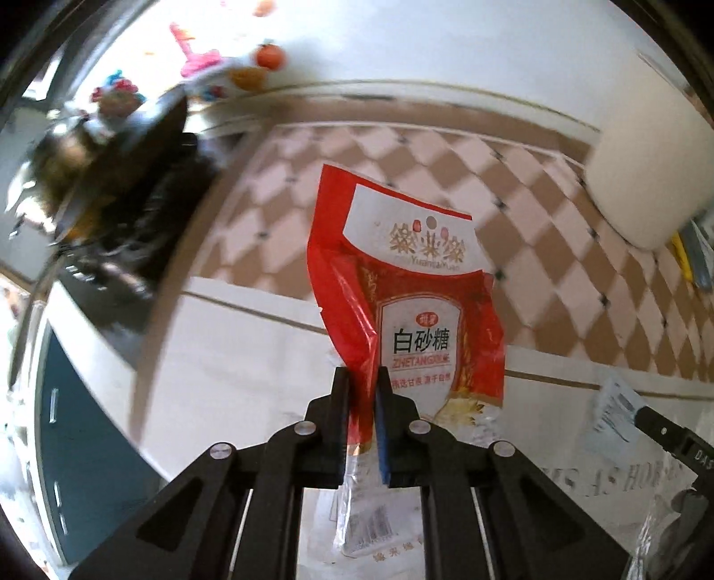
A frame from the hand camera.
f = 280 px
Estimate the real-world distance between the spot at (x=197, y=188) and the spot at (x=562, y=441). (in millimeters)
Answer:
514 mm.
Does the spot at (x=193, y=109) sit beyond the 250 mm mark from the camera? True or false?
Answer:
True.
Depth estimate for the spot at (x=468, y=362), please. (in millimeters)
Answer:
141 mm.
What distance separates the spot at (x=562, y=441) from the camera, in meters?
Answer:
0.153 m.
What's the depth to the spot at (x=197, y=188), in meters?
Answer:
0.323 m.
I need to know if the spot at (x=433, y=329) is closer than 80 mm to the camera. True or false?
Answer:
False.
